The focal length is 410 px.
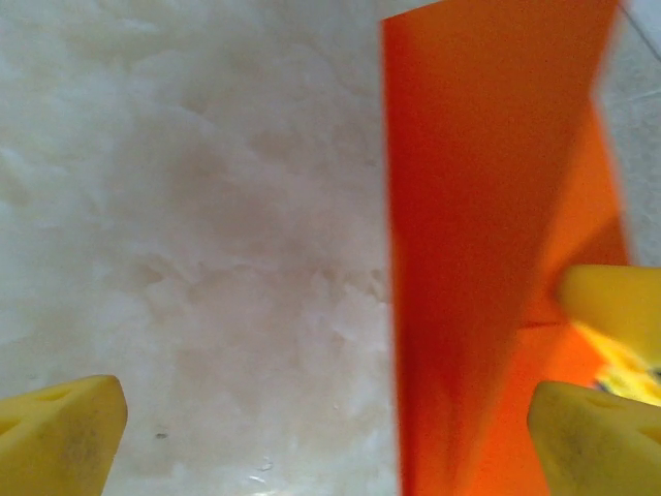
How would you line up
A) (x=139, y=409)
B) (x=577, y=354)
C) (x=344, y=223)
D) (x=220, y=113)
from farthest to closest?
(x=344, y=223) → (x=220, y=113) → (x=139, y=409) → (x=577, y=354)

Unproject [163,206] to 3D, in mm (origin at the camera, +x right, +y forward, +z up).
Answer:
(-70, 177, 20)

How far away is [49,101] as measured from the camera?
6.07 inches

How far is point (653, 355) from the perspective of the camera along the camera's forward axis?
0.117 metres

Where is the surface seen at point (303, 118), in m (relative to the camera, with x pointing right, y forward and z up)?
(-0.011, 0.224, 0.074)

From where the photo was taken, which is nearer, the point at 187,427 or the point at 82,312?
the point at 82,312

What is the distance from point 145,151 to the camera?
174 mm

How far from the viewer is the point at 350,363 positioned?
234 mm

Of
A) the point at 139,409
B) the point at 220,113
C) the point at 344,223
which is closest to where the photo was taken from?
the point at 139,409

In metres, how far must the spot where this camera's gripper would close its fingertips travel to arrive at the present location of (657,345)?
0.099

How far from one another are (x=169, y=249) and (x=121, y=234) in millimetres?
21

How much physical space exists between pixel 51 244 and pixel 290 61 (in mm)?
149

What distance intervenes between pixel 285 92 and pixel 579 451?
7.89 inches

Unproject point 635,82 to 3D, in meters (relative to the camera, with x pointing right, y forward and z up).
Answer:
(0.439, 0.565, 0.238)

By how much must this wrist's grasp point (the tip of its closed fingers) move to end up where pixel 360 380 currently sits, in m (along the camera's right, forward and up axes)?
(0.021, 0.144, -0.041)

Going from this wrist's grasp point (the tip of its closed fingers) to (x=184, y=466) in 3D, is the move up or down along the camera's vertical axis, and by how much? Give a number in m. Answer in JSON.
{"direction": "down", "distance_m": 0.060}

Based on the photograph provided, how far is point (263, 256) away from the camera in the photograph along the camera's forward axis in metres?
0.205

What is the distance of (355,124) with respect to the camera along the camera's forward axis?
247mm

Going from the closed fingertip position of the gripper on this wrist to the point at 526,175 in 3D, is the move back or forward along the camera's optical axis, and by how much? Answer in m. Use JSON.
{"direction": "forward", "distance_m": 0.029}

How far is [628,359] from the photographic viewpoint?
12.4 cm

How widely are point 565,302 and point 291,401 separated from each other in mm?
136

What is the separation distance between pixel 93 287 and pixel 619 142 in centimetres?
60.7

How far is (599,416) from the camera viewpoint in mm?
72

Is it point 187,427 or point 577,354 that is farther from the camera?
point 187,427

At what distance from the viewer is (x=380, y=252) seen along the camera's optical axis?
25.3cm

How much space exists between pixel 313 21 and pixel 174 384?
0.679 ft

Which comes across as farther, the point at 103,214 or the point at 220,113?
the point at 220,113
